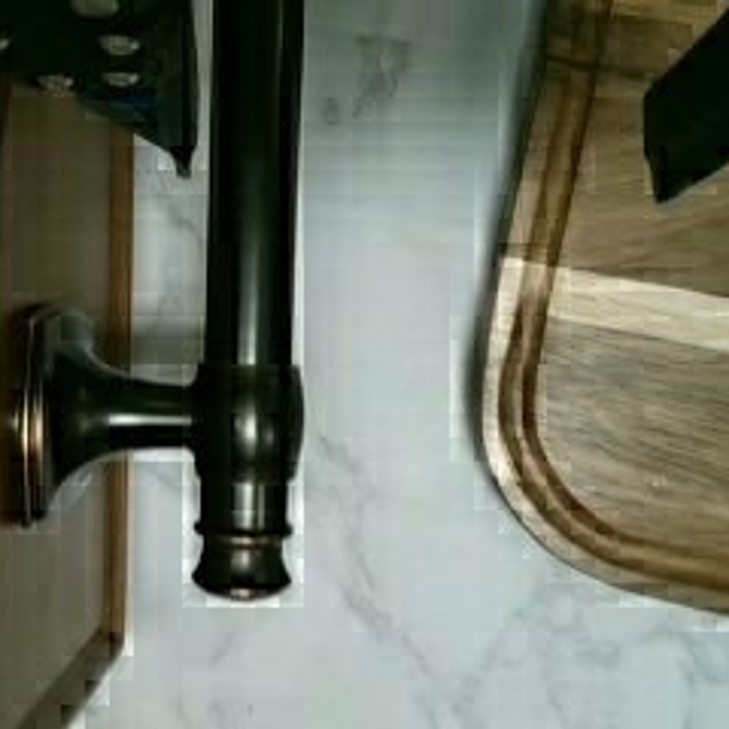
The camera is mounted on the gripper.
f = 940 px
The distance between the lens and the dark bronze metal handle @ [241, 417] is 21.6 centimetres.
